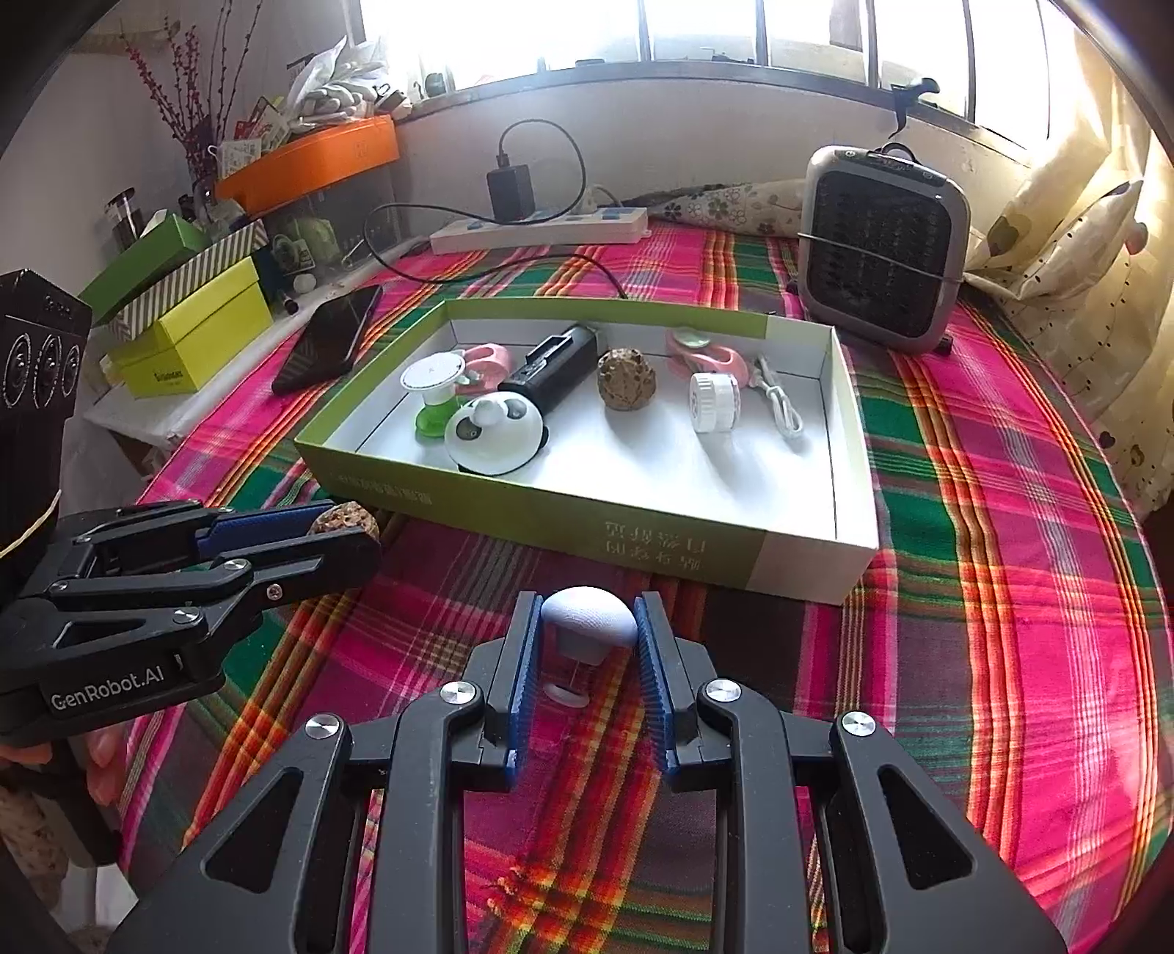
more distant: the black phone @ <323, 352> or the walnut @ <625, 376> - the black phone
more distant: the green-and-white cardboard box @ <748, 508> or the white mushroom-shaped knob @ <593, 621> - the green-and-white cardboard box
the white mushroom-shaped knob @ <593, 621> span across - 2 centimeters
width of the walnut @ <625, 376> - 3 centimeters
